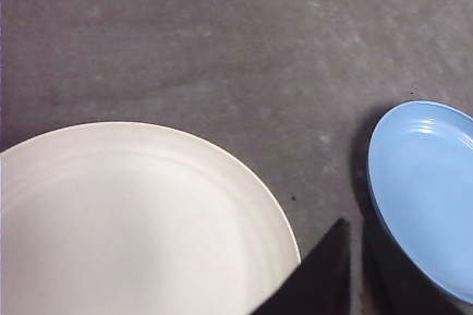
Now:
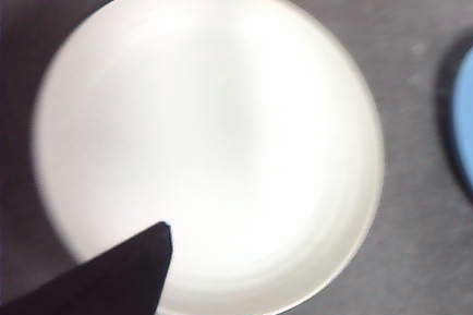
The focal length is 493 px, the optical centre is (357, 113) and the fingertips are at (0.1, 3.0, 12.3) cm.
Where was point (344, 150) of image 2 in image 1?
[262, 260]
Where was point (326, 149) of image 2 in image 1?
[242, 264]
